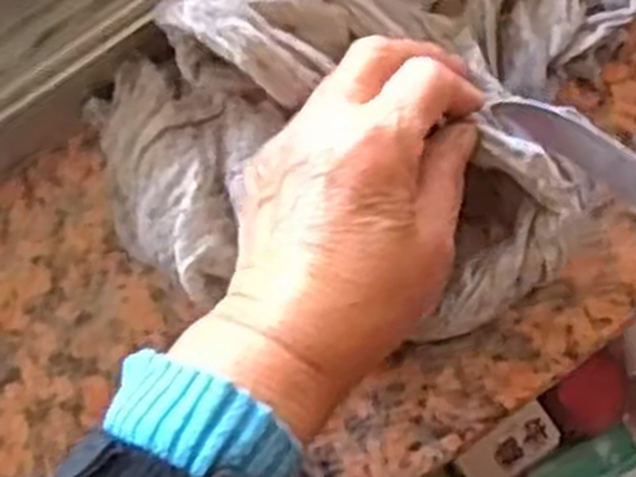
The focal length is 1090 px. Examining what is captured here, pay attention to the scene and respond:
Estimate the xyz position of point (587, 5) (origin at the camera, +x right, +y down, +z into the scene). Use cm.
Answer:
(11.7, -10.1, 46.1)

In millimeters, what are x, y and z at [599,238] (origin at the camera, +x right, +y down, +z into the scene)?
(121, 0, 463)

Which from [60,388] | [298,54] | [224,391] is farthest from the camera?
[60,388]

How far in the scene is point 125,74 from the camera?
1.480 ft

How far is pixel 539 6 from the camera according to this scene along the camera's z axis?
1.495ft

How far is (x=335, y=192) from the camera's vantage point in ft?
1.214

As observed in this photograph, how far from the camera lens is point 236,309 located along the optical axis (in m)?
0.380

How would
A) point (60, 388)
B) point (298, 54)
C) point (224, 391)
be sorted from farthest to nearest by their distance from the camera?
point (60, 388), point (298, 54), point (224, 391)

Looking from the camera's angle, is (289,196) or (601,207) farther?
(601,207)

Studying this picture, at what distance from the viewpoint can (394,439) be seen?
0.454 m

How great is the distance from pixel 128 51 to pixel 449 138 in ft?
0.475

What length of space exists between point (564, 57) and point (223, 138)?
148 millimetres

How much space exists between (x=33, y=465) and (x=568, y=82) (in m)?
0.277

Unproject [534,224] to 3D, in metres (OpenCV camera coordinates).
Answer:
(0.085, -0.005, 0.423)

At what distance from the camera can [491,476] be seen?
0.987 metres

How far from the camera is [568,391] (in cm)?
99.3

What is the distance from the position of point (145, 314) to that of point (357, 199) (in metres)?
0.139

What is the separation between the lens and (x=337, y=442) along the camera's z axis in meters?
0.455

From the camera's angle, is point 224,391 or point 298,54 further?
point 298,54

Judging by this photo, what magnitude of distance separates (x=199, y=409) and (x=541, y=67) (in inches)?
8.11

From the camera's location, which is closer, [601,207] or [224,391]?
[224,391]

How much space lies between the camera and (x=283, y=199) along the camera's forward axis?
0.387 meters

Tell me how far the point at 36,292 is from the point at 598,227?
24.1cm
